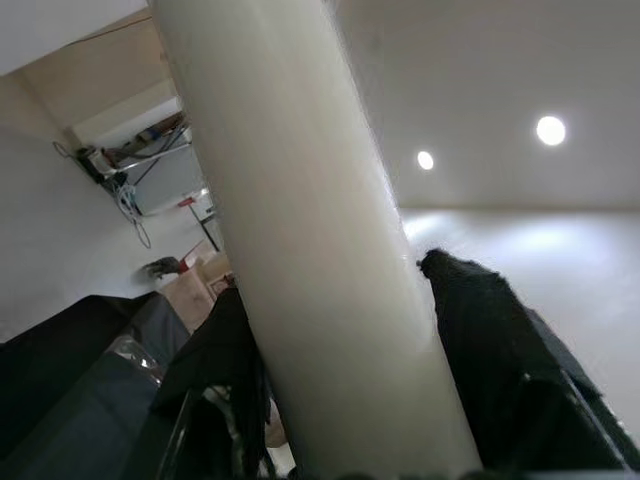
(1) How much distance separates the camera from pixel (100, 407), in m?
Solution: 0.385 meters.
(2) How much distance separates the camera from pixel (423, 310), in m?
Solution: 0.067 meters.
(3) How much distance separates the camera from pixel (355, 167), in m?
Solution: 0.064 meters.
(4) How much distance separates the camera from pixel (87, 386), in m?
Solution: 0.410 meters.
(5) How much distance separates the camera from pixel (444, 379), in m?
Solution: 0.066 meters.
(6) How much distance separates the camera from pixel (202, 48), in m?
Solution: 0.067 meters.
